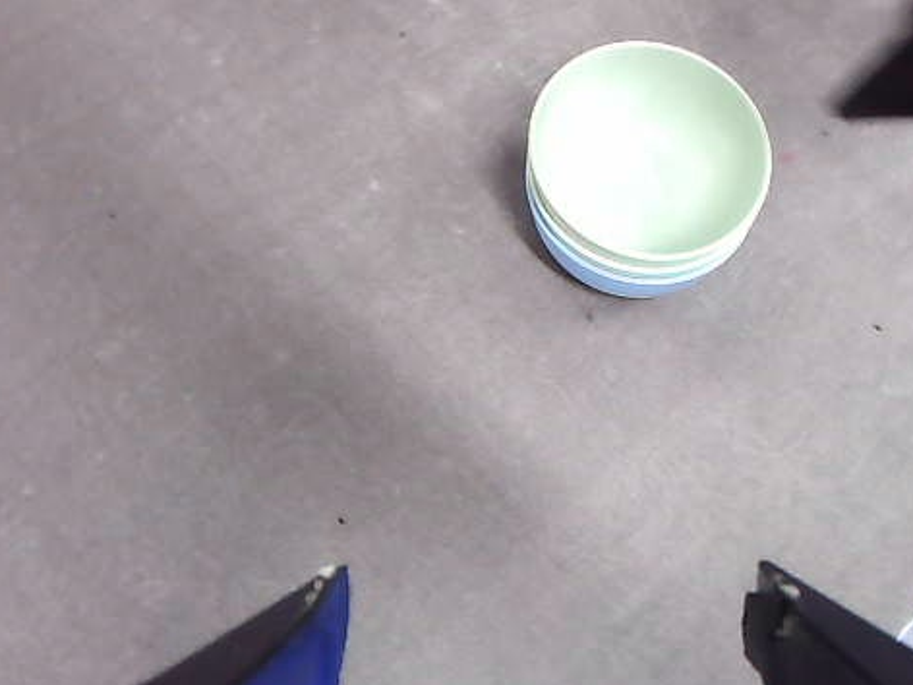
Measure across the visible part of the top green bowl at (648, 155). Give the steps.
Real size ≈ 14.6 cm
Opposite edges: (530, 122), (766, 181)
Apparent size = √((766 − 530)² + (181 − 122)²) = 243 px
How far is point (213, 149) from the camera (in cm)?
56.5
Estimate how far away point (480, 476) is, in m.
0.50
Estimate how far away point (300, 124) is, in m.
0.58
